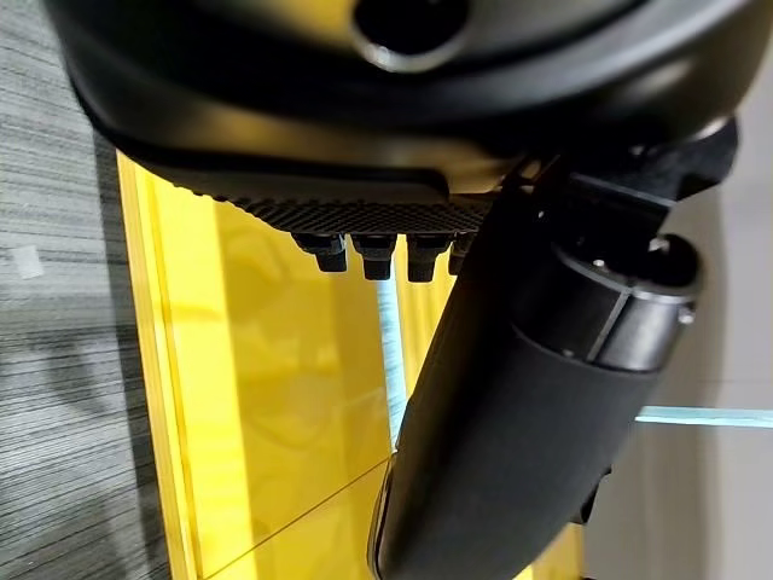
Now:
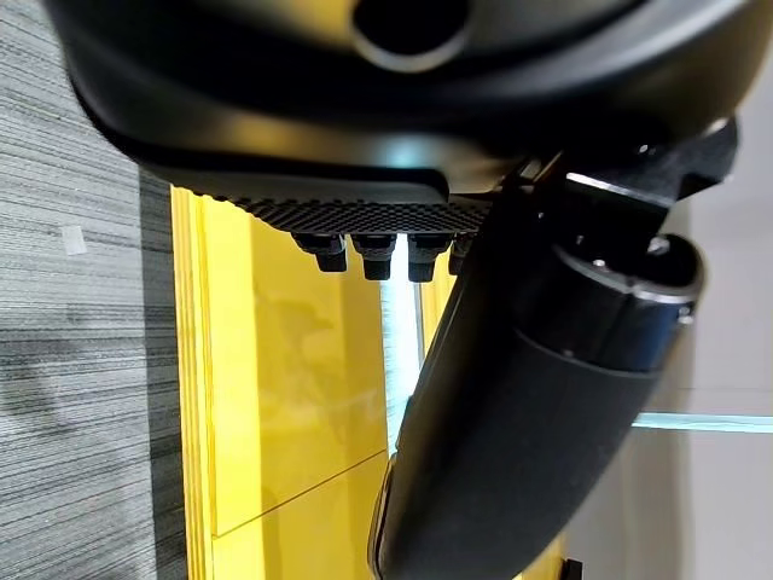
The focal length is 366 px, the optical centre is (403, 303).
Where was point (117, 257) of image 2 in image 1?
[80, 276]
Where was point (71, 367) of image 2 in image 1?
[40, 401]
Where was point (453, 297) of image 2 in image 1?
on the gripper
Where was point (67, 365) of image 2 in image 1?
[34, 399]
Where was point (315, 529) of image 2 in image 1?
[316, 552]
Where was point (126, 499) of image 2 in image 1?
[113, 532]
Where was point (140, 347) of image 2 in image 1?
[115, 371]
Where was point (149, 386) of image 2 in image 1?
[129, 411]
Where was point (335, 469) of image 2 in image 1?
[334, 487]
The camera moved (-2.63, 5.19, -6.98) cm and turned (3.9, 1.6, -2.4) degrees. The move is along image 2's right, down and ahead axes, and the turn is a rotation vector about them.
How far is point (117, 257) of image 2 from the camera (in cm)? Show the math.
In image 1: (80, 276)
Lens distortion: small
With the camera's turn undone = (80, 276) rotated by (-3.9, -1.6, 2.4) degrees = (64, 287)
Shift in x = 64 - 117 = -53 px
Pixels from centre = 64 - 403 = -339 px
Depth = (focal length × move right - pixels from centre × move ahead) / shift = (366 × (-2.63) - (-339) × (-6.98)) / (-53) = (-962.58 - 2366.22) / (-53) = -3328.8 / (-53) = 62.8 cm
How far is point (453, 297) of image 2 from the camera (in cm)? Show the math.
In image 1: it moves with the camera, so can't triangulate
Depth ≈ 7.1 cm
